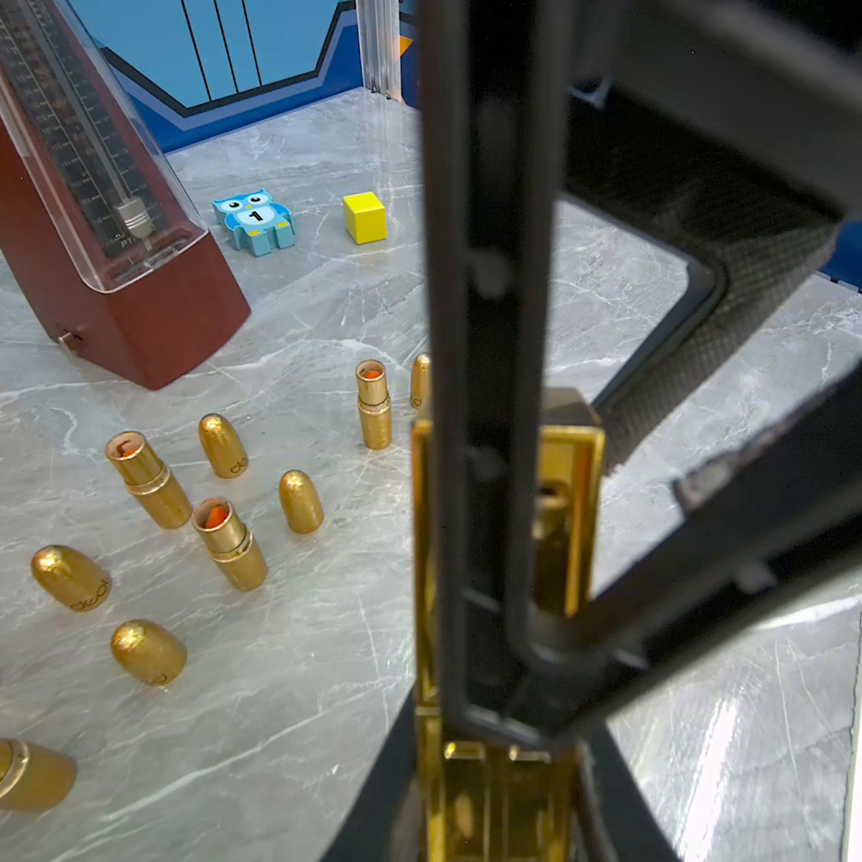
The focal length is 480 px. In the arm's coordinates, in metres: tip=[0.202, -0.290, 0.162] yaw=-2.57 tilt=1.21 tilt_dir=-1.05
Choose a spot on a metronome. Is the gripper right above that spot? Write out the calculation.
Metronome: at (71, 188)
Spot straight below the gripper: (456, 799)
Gap right in the image: about -0.221 m
Gap up in the image: about 0.227 m
Image right, in the arm's axes = (cos(yaw), sin(yaw)) = (cos(-2.57), sin(-2.57)) = (-0.841, -0.541)
Image up, in the arm's axes = (-sin(yaw), cos(yaw)) = (0.541, -0.841)
Move = gap right * image right + gap up * image up = -0.221 * (-0.841, -0.541) + 0.227 * (0.541, -0.841) = (0.309, -0.071) m
New position = tip + move = (0.202, -0.290) + (0.309, -0.071) = (0.511, -0.361) m
Distance to move = sqrt(0.309^2 + (-0.071)^2) = 0.317 m
Lined up (within 0.02 m)? 0.317 >= 0.02, so no
